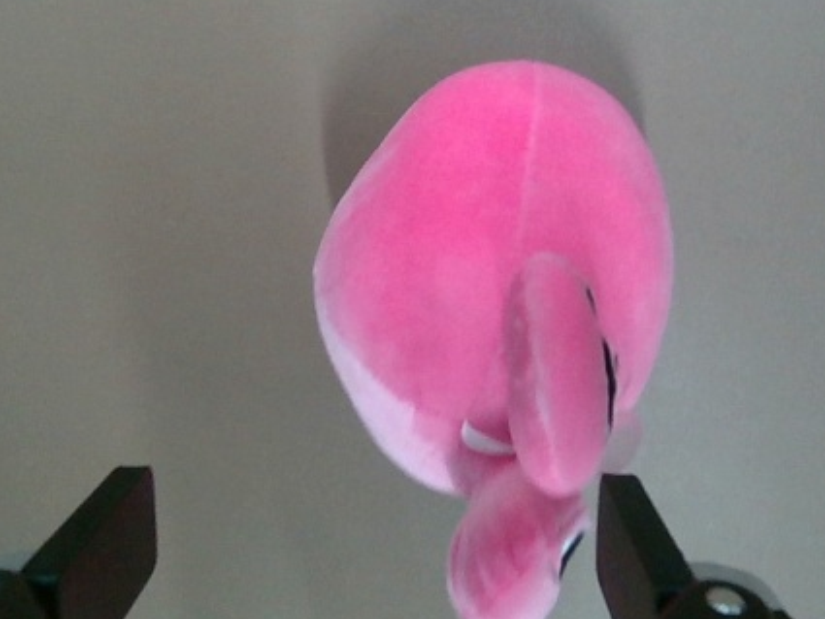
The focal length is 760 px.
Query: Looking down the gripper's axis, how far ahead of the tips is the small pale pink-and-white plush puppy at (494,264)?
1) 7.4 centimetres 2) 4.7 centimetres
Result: 1
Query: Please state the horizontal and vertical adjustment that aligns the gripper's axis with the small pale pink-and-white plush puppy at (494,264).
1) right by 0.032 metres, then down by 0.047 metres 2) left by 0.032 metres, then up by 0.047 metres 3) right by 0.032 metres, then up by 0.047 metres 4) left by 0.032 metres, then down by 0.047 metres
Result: 3
